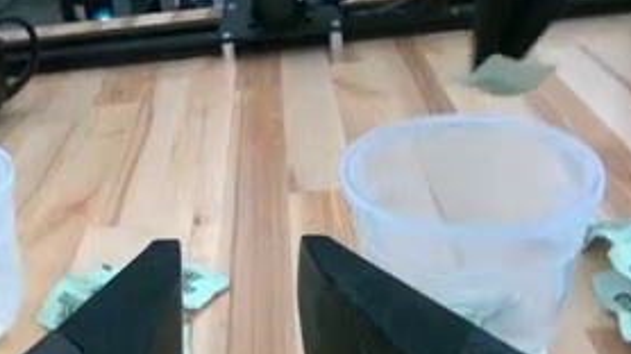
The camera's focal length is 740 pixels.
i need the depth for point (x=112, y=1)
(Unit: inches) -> 77.2 inches
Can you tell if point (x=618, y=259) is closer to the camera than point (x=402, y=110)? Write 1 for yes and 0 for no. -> 1
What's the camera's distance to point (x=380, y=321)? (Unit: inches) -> 3.1 inches
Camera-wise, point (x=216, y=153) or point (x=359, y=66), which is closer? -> Point (x=216, y=153)
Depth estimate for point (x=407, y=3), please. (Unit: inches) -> 30.0 inches
